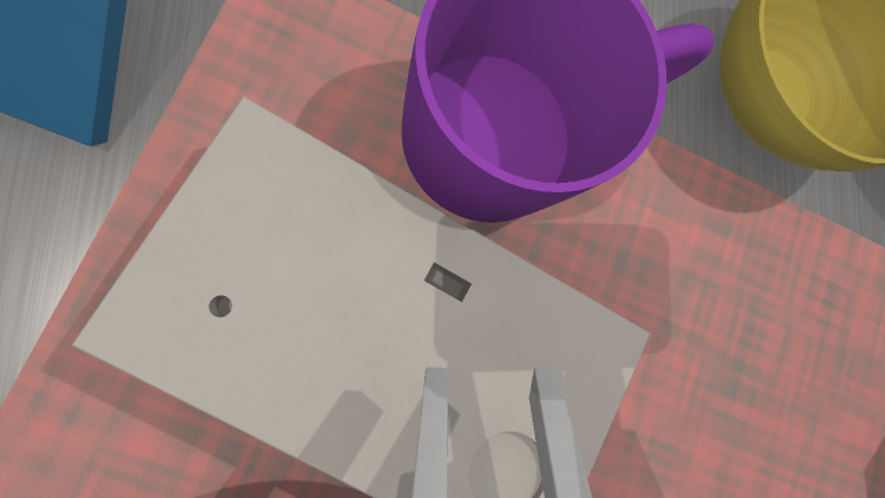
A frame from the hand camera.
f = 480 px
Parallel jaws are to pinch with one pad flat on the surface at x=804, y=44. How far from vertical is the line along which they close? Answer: 37°.
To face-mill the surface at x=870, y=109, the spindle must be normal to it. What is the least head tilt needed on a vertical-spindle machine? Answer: 55°.
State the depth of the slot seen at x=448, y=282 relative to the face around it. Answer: 0.4 in.
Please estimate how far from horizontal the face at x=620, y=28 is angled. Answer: 89°.
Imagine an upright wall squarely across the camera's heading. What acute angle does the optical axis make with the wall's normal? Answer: 77°.
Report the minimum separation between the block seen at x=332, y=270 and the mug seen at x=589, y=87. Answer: 0.3 in.
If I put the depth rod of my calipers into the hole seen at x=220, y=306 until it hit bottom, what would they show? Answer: 0.4 in.
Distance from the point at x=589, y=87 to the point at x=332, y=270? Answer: 4.3 in.
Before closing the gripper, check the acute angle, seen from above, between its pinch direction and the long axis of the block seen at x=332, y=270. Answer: 28°.
